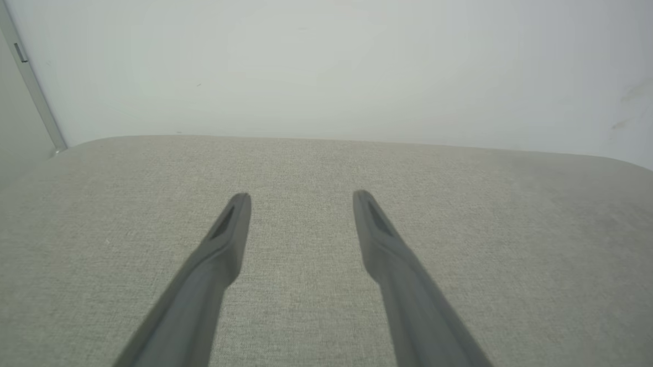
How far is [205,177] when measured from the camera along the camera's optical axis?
0.328m

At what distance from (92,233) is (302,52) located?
1.537 feet

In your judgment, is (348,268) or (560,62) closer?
(348,268)

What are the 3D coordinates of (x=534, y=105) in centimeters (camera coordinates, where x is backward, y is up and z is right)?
(-65.1, 18.5, 49.5)

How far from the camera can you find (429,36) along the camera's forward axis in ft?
1.802

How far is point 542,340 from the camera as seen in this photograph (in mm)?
203

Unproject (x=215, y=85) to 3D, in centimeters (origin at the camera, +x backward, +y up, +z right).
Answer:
(-56.7, 20.9, -23.7)

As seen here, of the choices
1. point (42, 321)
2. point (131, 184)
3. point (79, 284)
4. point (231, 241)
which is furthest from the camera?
point (131, 184)

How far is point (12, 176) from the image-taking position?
486 mm

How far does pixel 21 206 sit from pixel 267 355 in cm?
32.2

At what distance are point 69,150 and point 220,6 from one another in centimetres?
35.9

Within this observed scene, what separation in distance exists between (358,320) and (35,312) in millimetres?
233

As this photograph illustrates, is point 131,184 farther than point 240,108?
No

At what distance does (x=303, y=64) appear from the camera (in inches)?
21.95

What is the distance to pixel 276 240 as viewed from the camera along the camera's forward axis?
25.1cm

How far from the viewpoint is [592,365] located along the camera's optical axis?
7.58 inches

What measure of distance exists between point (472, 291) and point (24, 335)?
0.331 meters

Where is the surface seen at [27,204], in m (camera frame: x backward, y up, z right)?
(-0.273, -0.023, -0.329)

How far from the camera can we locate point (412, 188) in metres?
0.344

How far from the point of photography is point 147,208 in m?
0.275

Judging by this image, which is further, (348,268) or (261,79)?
(261,79)

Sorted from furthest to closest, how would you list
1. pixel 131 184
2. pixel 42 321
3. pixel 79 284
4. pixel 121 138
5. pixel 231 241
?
pixel 121 138 → pixel 131 184 → pixel 79 284 → pixel 42 321 → pixel 231 241

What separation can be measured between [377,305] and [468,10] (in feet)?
1.934
